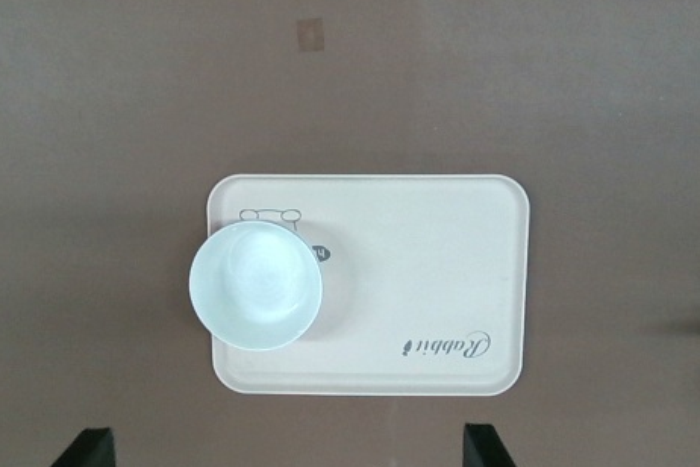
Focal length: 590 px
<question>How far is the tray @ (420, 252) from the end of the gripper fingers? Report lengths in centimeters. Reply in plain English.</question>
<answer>Measured from the fingertips, the tray is 41.7 centimeters away.</answer>
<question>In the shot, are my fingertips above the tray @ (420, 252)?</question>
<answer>No.</answer>
